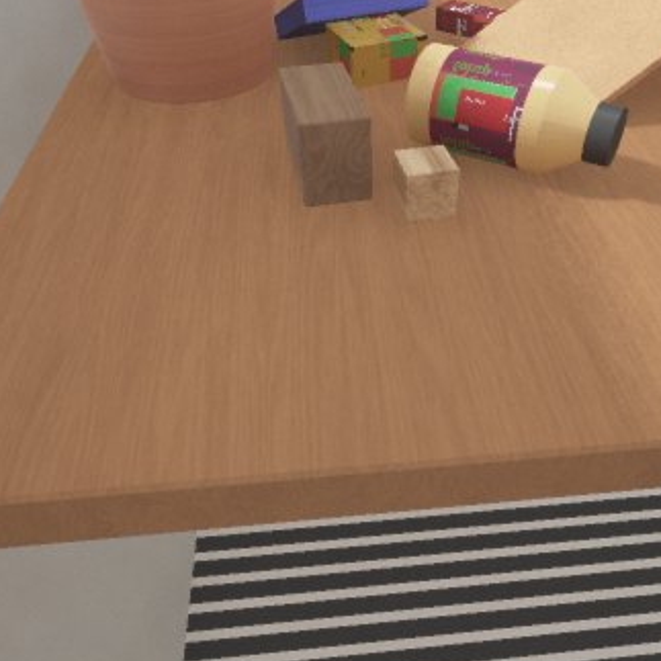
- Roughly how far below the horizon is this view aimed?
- 41°.
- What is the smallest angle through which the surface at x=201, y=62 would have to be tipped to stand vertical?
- 10°.
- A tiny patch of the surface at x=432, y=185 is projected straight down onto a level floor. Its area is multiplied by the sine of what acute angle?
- 0°.
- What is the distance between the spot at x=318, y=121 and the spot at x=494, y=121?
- 9 cm.
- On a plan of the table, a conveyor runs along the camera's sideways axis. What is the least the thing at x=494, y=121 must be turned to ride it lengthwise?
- 33°.
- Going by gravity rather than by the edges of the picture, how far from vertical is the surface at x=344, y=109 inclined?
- 89°.
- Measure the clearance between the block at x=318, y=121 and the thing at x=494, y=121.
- 3 cm.
